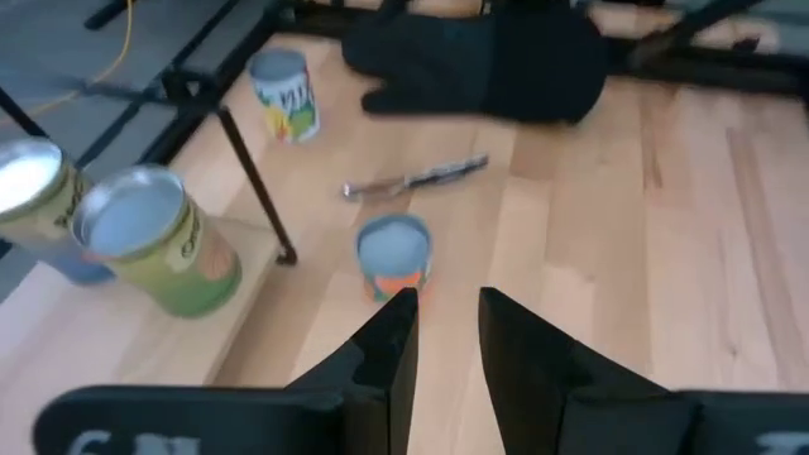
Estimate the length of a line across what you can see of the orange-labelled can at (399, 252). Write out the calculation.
Physical span ≈ 6.1 cm
Edge pixels: (361, 267), (430, 240)
Span in pixels = √((430 − 361)² + (267 − 240)²) = 74 px
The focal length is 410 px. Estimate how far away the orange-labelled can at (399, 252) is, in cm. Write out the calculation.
Distance = focal length × physical span / span in pixels = 410 × 6.1 / 74 = 33.8 cm
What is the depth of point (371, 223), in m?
0.348
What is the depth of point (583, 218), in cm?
41.2
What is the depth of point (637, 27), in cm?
59.9
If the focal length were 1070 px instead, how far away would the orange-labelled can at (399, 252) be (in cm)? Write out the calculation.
Distance = focal length × physical span / span in pixels = 1070 × 6.1 / 74 = 88.2 cm
